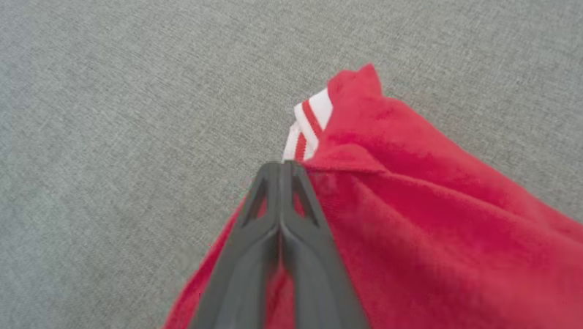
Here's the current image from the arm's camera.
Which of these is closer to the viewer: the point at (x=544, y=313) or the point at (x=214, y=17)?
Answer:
The closer one is the point at (x=544, y=313).
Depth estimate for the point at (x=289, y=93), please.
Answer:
Around 15.7 cm.
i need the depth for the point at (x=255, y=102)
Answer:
The point at (x=255, y=102) sits about 15.8 cm away.
